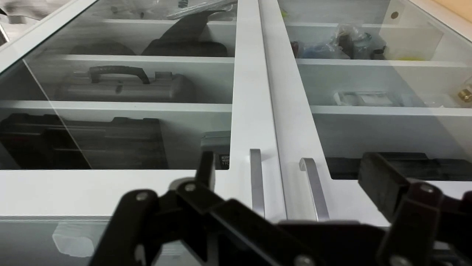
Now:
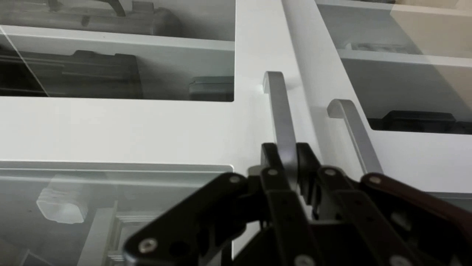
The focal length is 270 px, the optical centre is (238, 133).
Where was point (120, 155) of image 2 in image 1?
hidden
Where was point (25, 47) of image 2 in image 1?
[75, 116]
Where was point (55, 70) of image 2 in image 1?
[99, 134]
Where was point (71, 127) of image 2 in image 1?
[122, 189]
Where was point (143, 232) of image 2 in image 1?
on the gripper
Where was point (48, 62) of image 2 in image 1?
[94, 128]
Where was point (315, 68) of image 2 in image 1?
[292, 131]
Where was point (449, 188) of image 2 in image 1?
[379, 224]
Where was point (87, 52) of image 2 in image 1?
[122, 118]
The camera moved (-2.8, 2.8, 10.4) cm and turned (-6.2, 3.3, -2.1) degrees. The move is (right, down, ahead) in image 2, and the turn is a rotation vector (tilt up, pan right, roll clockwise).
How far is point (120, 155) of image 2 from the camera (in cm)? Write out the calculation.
In image 1: hidden, so can't triangulate
Estimated depth ≈ 18.1 cm
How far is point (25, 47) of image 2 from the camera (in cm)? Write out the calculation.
In image 1: (75, 116)
Lens distortion: small
With the camera's turn undone = (75, 116) rotated by (6.2, -3.3, 2.1) degrees = (52, 79)
Parallax in y = 79 − 47 = 32 px
Pixels from centre = 79 − 133 = -54 px
Depth = (focal length × move down − pixels from centre × move ahead) ÷ parallax = (270 × 2.8 − (-54) × 10.4) ÷ 32 = (756 − (-561.6)) ÷ 32 = 1317.6 ÷ 32 = 41.2 cm
